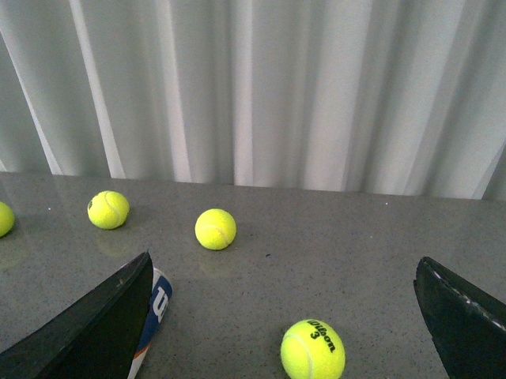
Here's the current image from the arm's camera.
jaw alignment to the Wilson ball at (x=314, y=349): 5.1 centimetres right / 21.3 centimetres down
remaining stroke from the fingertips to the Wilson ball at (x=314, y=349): 11.1 centimetres
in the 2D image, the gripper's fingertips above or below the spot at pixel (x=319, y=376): above
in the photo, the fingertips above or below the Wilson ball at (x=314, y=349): above
